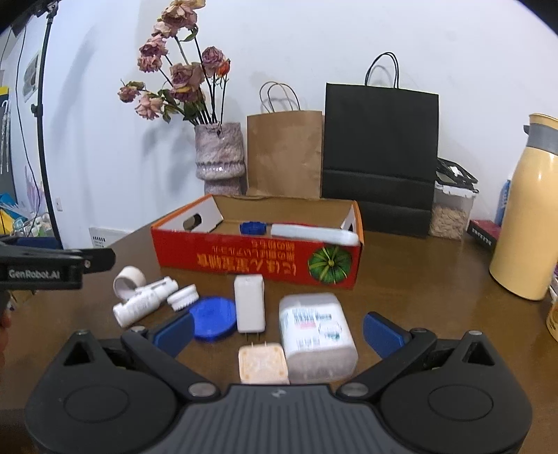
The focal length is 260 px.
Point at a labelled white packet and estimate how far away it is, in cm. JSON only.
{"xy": [316, 335], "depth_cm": 21.8}
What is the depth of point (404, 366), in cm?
6.4
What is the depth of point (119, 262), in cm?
43.1
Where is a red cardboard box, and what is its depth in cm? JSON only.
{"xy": [244, 260], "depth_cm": 36.9}
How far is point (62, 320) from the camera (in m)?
0.27
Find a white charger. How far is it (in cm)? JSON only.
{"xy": [249, 304], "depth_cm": 25.4}
